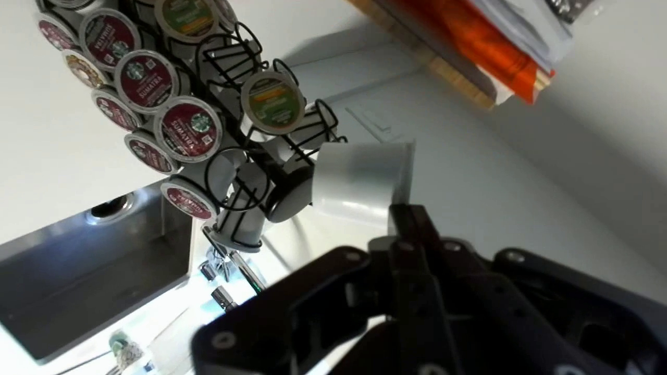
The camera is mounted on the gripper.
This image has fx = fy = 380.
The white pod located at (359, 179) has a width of 0.047m.
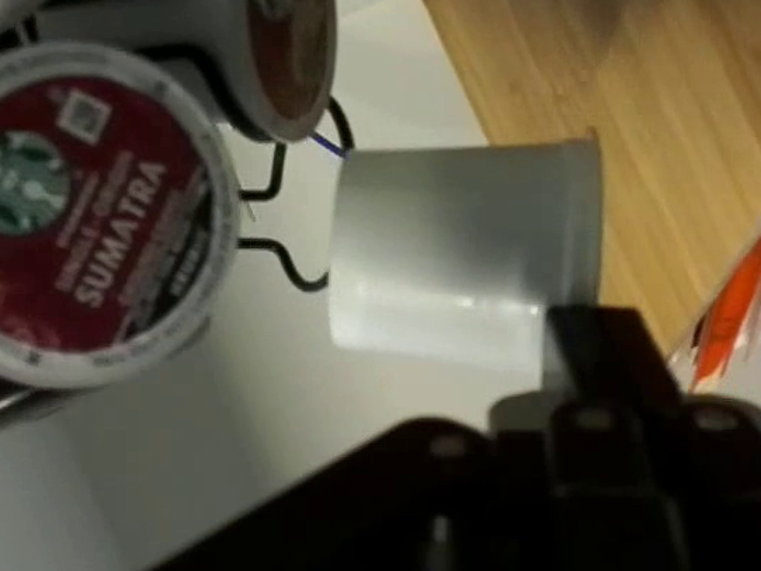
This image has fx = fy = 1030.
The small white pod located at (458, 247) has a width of 0.047m.
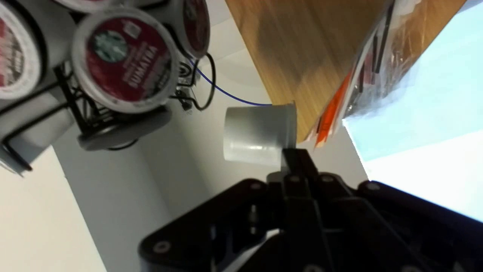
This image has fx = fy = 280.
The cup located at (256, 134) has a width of 0.048m.
